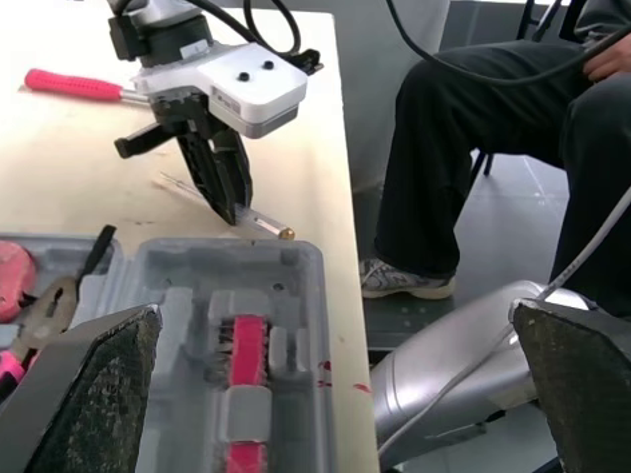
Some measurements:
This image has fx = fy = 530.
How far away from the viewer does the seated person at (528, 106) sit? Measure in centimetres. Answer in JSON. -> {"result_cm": 92.6}
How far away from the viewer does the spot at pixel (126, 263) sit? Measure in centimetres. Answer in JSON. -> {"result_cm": 31.3}
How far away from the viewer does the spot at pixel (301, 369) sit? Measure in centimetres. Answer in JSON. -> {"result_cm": 27.1}
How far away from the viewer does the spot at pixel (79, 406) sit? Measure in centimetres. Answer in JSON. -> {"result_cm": 6.4}
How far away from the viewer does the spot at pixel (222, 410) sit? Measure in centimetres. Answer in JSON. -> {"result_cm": 24.8}
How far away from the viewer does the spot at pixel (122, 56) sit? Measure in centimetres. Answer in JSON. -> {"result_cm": 30.1}
